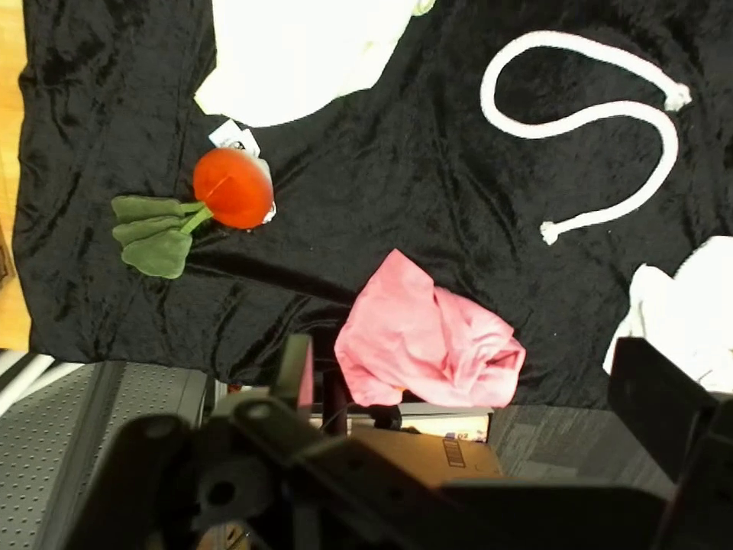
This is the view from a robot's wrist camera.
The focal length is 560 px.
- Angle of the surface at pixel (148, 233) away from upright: 61 degrees
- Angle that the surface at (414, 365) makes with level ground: 34 degrees
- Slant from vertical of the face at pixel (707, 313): 83 degrees
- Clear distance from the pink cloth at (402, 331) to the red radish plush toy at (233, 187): 6 inches
